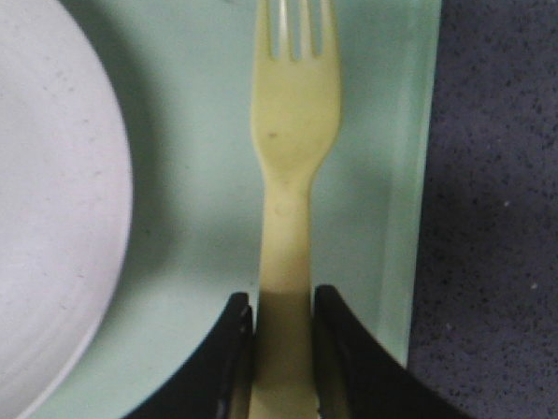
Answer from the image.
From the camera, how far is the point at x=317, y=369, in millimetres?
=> 108 mm.
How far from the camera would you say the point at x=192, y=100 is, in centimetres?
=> 18 cm.
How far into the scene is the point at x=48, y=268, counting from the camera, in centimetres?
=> 18 cm.
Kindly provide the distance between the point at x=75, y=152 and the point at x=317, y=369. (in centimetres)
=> 13 cm.
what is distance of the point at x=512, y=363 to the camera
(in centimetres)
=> 19 cm.
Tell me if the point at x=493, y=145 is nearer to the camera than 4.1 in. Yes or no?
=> No.
